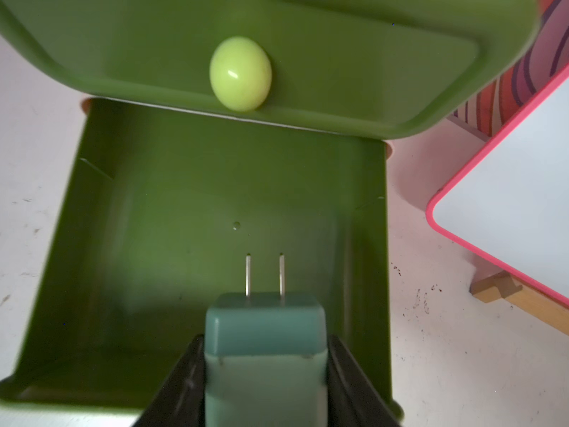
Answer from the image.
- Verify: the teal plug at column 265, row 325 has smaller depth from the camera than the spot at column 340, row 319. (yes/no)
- Yes
